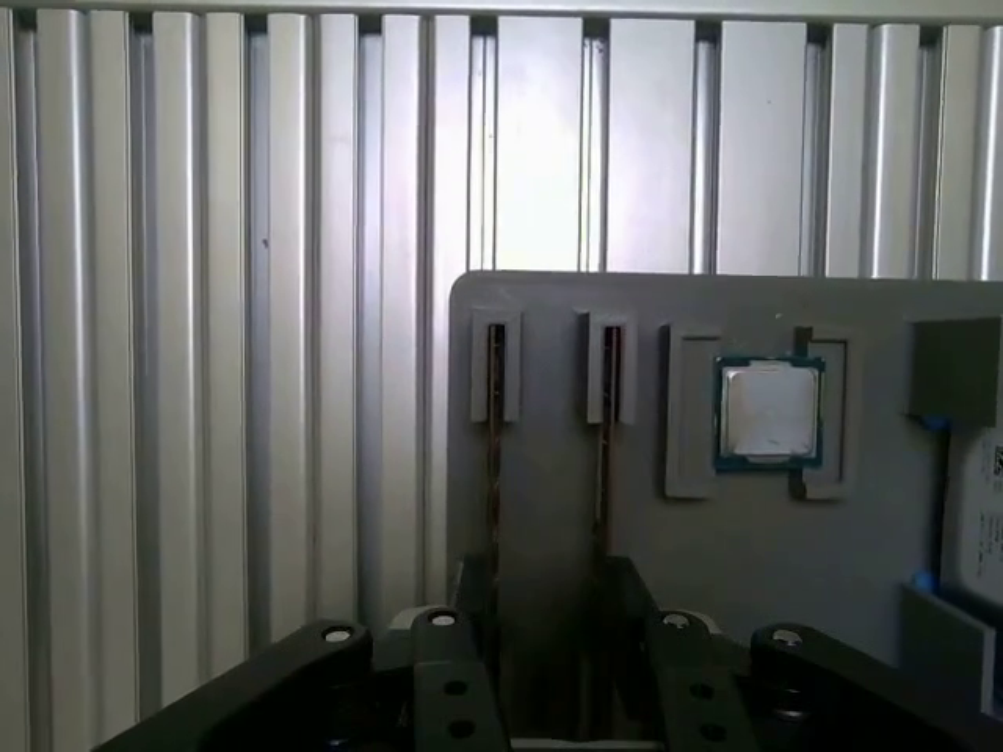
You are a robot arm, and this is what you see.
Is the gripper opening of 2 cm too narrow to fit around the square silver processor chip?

yes

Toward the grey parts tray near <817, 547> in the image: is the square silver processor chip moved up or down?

down

